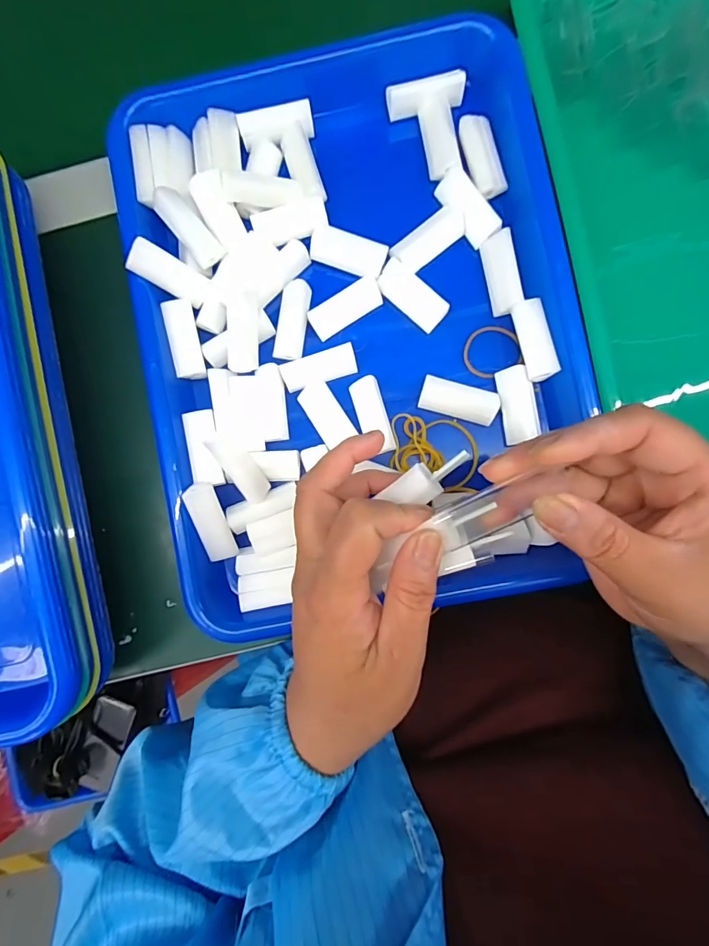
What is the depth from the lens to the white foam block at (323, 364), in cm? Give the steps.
Opposite edges: (282, 379), (355, 356)
Physical size across the line of sight: about 4.7 cm
Size in the image = sqrt((355 - 282)^2 + (379 - 356)^2) = 77 px
Focal length: about 440 px
Distance = focal length * physical size / size in the image = 440 * 4.7 / 77 = 26.9 cm
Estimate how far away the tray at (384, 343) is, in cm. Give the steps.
Opposite edges: (348, 41), (455, 603)
Physical size across the line of sight: about 34.1 cm
Size in the image = sqrt((455 - 348)^2 + (603 - 41)^2) = 572 px
Distance = focal length * physical size / size in the image = 440 * 34.1 / 572 = 26.2 cm
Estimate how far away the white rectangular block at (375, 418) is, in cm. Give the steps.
Opposite edges: (361, 377), (383, 452)
Physical size across the line of sight: about 4.7 cm
Size in the image = sqrt((383 - 361)^2 + (452 - 377)^2) = 78 px
Distance = focal length * physical size / size in the image = 440 * 4.7 / 78 = 26.5 cm
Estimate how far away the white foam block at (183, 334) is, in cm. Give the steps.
Opposite edges: (174, 299), (192, 379)
Physical size across the line of sight: about 5.0 cm
Size in the image = sqrt((192 - 174)^2 + (379 - 299)^2) = 82 px
Distance = focal length * physical size / size in the image = 440 * 5.0 / 82 = 26.8 cm
